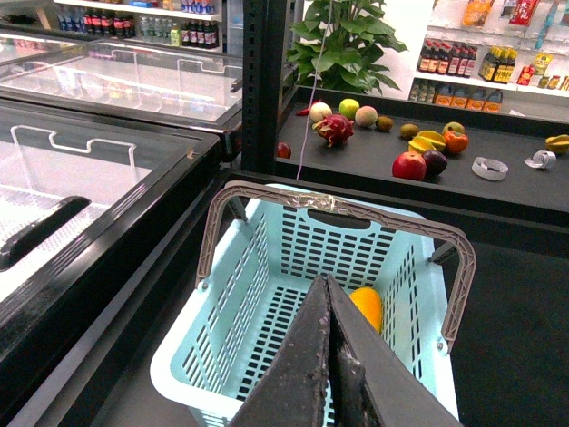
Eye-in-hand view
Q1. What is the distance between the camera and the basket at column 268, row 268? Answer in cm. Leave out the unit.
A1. 67.9

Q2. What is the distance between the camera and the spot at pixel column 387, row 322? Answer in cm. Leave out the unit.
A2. 57.1

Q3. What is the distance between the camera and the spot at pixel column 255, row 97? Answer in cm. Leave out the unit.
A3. 81.3

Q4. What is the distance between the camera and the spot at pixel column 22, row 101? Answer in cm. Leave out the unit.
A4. 96.4

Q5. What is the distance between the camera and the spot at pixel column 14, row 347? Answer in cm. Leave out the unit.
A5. 37.2

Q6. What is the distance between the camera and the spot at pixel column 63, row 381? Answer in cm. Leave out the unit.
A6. 43.4

